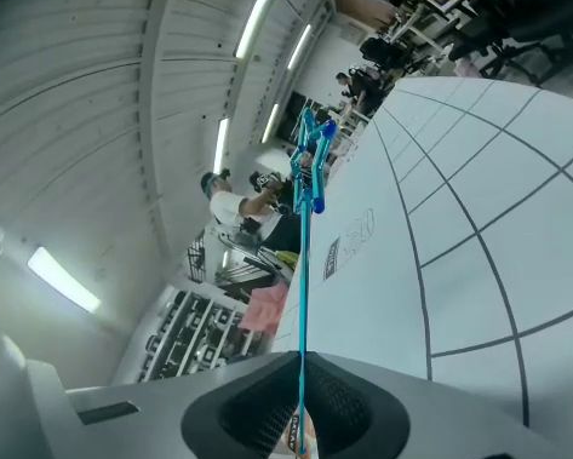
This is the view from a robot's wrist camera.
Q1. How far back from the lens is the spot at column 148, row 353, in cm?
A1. 213.1 cm

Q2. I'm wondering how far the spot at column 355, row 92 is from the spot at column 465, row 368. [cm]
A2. 431.9 cm

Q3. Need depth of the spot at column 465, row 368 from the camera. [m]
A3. 0.052 m

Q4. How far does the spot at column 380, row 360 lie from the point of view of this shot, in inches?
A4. 4.4 in

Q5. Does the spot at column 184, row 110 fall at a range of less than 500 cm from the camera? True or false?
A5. true

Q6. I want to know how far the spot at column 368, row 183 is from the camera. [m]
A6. 0.324 m

